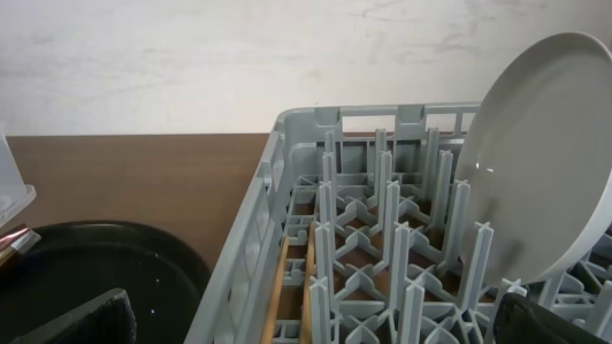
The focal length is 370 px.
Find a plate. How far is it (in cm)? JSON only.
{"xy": [552, 151], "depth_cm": 26.8}
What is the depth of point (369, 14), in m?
0.543
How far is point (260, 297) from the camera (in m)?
0.271
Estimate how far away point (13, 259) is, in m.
0.369
